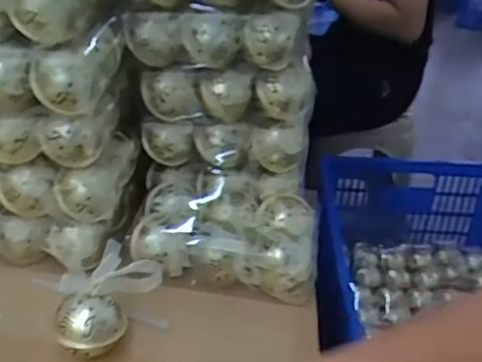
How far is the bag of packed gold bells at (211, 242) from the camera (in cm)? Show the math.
Edges: (133, 228), (315, 271)
Physical span ~ 18.4 cm
Apparent span = sqrt((315 - 133)**2 + (271 - 228)**2) = 187 px
Focal length ~ 580 px
Distance = focal length * physical span / apparent span = 580 * 18.4 / 187 = 57.1 cm
